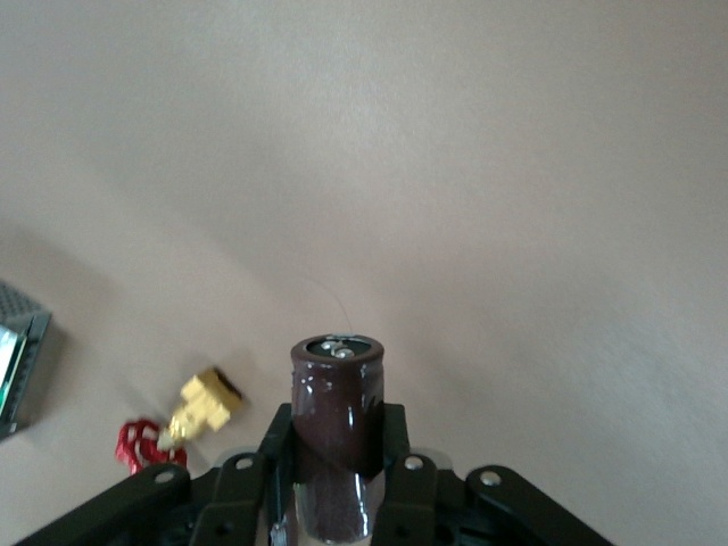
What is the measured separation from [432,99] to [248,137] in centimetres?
11.2

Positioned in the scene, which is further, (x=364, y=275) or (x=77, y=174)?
(x=77, y=174)

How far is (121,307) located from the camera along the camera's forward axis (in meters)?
0.302

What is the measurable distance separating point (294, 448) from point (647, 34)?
258 mm

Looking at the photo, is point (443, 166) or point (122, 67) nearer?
point (443, 166)

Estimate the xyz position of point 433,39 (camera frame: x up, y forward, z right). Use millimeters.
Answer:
(131, 241, 36)

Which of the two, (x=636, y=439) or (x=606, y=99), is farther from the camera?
(x=636, y=439)

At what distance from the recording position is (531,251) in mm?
250

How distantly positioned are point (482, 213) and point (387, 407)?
0.453 feet

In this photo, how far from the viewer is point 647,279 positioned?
9.53 inches

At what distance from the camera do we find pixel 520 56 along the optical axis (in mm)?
235

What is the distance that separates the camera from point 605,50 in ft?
0.746

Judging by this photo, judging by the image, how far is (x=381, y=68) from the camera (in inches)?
9.76

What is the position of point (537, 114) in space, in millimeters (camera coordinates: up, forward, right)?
(89, 238, 92)

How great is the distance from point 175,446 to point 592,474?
0.270m

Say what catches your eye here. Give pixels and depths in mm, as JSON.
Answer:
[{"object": "dark brown capacitor", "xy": [337, 414], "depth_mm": 130}, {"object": "valve", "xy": [200, 407], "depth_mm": 276}]

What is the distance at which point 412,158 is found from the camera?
253mm

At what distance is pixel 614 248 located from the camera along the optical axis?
242 millimetres
